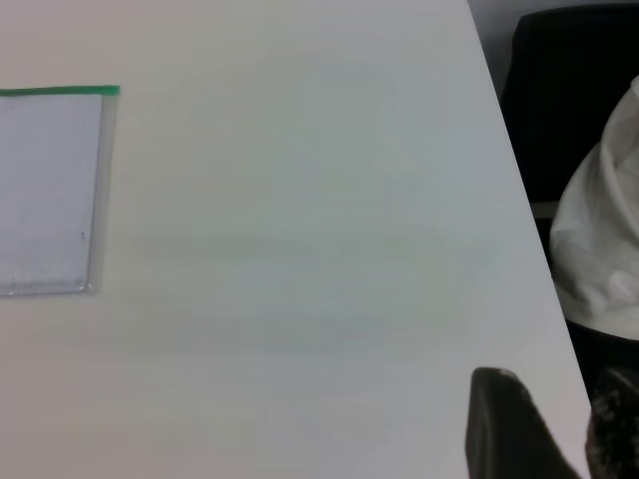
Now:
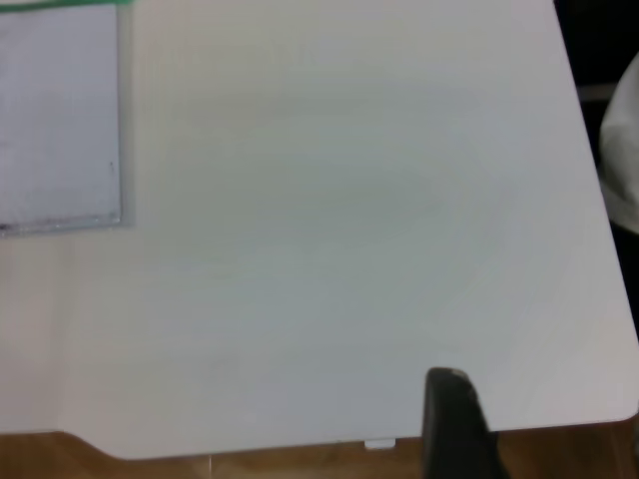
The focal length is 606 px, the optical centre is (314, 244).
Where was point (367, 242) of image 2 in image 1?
[331, 315]
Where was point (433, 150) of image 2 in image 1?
[394, 232]
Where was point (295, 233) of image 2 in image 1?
[259, 303]
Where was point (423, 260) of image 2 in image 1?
[385, 333]
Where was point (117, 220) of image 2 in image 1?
[82, 287]
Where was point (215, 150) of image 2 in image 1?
[186, 224]
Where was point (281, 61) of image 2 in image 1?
[253, 150]
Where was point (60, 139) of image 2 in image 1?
[34, 209]
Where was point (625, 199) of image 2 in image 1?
[576, 297]
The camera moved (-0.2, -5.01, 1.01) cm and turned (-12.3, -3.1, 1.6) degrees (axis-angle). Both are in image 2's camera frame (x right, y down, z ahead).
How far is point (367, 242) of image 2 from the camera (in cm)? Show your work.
Match in image 1: (331, 315)
Lens distortion: small
With the camera's turn undone = (331, 315) rotated by (12.3, 3.1, -1.6) degrees = (364, 183)
Disparity in y = 183 - 242 = -59 px
Pixels from centre = 183 - 244 = -61 px
Depth = (focal length * move down - pixels from centre * move ahead) / disparity = (606 * (-5.01) - (-61) * 1.01) / (-59) = (-3036.06 - (-61.61)) / (-59) = -2974.45 / (-59) = 50.4 cm
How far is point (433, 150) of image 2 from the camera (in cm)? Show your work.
Match in image 1: (394, 232)
Lens distortion: small
With the camera's turn undone = (394, 232) rotated by (12.3, 3.1, -1.6) degrees = (428, 96)
Disparity in y = 96 - 150 = -54 px
Pixels from centre = 96 - 244 = -148 px
Depth = (focal length * move down - pixels from centre * move ahead) / disparity = (606 * (-5.01) - (-148) * 1.01) / (-54) = (-3036.06 - (-149.48)) / (-54) = -2886.58 / (-54) = 53.5 cm
